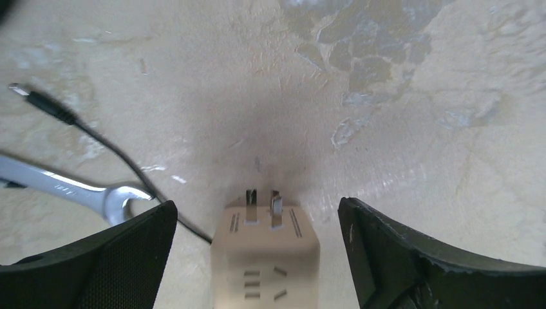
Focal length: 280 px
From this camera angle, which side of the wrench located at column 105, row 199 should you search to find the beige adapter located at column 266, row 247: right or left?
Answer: Right
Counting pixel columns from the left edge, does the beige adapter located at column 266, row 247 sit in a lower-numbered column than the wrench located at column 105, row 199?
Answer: No
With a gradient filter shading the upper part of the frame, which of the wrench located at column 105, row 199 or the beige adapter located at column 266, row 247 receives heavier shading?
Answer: The wrench
